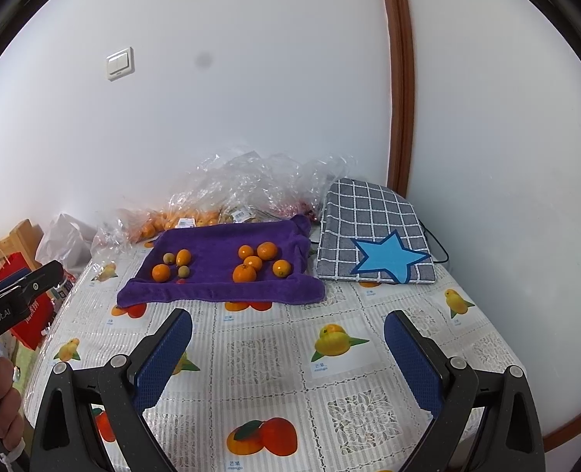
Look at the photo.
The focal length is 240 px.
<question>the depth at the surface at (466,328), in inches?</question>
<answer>11.7</answer>
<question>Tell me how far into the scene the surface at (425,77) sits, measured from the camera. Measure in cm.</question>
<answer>47.1</answer>
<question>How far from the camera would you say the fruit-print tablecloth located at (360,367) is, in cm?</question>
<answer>27.8</answer>
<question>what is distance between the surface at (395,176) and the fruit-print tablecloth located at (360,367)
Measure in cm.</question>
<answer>61.7</answer>
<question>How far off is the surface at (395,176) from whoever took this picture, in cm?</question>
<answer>70.8</answer>
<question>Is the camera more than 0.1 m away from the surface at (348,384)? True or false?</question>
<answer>true</answer>
